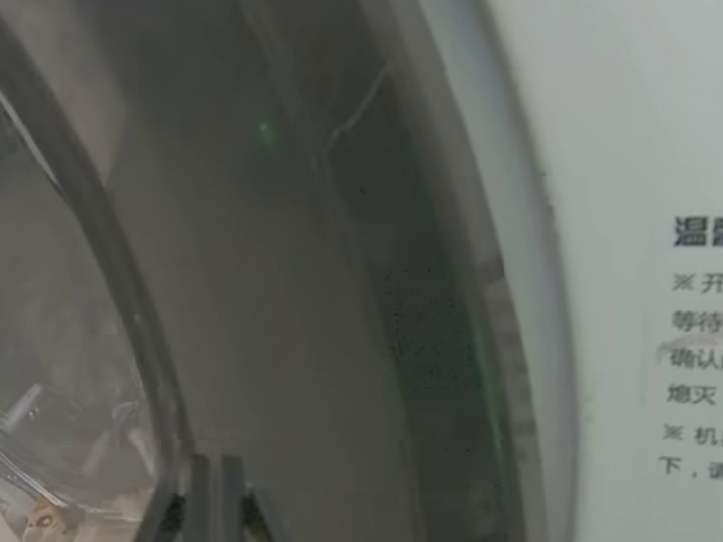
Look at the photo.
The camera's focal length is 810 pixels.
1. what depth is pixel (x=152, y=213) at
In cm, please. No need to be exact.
The depth is 12 cm.
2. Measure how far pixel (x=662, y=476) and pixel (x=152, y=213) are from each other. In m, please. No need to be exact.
0.09 m
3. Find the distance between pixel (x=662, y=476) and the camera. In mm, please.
Estimated at 132 mm.
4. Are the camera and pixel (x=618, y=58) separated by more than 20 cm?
Nope.
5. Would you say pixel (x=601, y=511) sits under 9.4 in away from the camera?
Yep.
